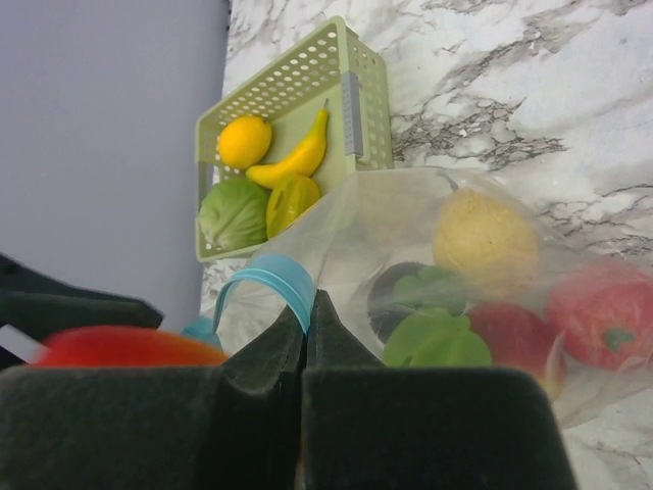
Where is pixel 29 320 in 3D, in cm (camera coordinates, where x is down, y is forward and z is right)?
(3.3, 18.1, -13.7)

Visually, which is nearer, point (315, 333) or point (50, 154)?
point (315, 333)

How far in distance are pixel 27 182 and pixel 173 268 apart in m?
0.252

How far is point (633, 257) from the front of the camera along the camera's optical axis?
0.906 ft

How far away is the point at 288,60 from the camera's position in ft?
1.482

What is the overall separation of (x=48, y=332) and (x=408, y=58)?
0.399 metres

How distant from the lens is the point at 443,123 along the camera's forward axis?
38.8 centimetres

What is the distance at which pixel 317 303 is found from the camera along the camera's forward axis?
12.9 centimetres

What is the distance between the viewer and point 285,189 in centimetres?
47.1

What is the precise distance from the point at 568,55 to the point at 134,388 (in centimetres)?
38.3

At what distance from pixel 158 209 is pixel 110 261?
0.378 ft

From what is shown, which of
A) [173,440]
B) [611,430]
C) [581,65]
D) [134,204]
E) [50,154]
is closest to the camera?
[173,440]

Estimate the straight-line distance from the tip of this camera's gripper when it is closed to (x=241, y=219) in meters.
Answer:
0.370

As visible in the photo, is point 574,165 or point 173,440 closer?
point 173,440

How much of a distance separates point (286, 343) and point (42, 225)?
62.8cm

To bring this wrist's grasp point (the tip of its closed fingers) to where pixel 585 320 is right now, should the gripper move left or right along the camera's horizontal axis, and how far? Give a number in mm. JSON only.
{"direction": "right", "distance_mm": 166}

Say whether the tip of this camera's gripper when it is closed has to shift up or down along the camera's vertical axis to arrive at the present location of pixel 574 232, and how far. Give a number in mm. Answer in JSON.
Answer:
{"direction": "up", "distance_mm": 31}

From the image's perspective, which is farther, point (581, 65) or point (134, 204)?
point (134, 204)

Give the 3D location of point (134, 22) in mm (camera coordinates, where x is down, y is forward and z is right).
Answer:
(-360, 636, -313)

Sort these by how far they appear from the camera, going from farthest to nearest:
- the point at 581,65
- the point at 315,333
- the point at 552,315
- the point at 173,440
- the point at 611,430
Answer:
the point at 581,65 → the point at 611,430 → the point at 552,315 → the point at 315,333 → the point at 173,440

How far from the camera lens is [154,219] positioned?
0.682m

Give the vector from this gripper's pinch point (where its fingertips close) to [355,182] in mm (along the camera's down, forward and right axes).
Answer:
(-76, 200, 29)

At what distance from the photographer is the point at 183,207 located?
716 mm

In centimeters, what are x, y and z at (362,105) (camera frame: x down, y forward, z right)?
(-13.7, 38.9, 3.3)

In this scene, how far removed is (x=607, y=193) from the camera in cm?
28.9

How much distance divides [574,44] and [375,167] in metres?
0.184

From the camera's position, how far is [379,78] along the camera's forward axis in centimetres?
42.8
